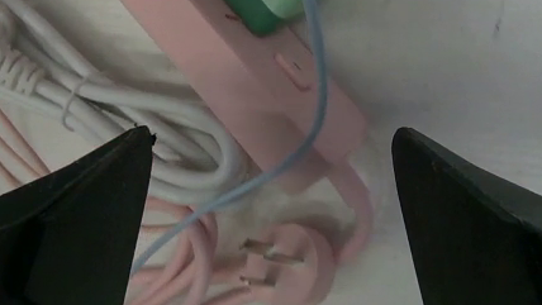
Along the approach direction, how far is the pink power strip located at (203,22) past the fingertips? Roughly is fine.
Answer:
about 5 cm
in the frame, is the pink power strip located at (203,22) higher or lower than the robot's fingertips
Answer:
higher
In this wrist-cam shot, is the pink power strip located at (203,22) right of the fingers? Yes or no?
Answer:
no
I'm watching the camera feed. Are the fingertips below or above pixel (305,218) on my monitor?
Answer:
above
